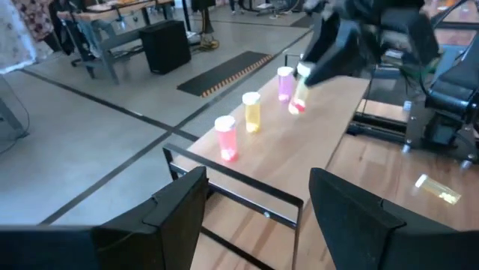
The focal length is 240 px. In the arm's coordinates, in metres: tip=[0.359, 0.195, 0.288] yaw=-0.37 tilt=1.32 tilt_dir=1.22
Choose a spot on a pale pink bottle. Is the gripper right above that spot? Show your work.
Pale pink bottle: pixel (225, 127)
Spot straight below the gripper: below the picture
Gap right in the picture ≈ -0.039 m
Gap up in the picture ≈ 0.186 m
Picture right, in the arm's axes = (cos(yaw), sin(yaw)) = (cos(-0.37), sin(-0.37)) = (0.932, -0.362)
Picture up, in the arm's axes = (-sin(yaw), cos(yaw)) = (0.362, 0.932)
Move = gap right × picture right + gap up × picture up = -0.039 × (0.932, -0.362) + 0.186 × (0.362, 0.932) = (0.031, 0.187) m
Goal = tip + move = (0.359, 0.195) + (0.031, 0.187) = (0.390, 0.382) m
Distance to move = √(0.031² + 0.187²) = 0.190 m
Lined up (within 0.02 m)? 0.190 ≥ 0.02, so no
